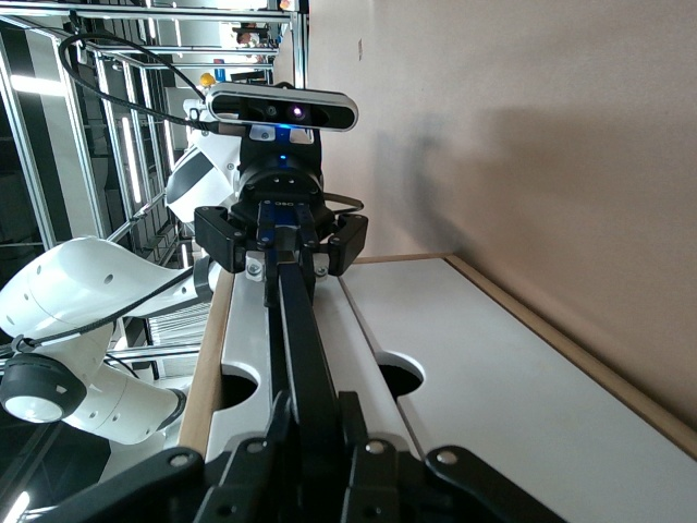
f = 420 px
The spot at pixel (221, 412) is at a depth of 17.8 cm.
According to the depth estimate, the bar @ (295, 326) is 17.9 cm from the camera.
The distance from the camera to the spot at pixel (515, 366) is 20.3 cm.
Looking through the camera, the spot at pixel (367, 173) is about 67.8 cm away.
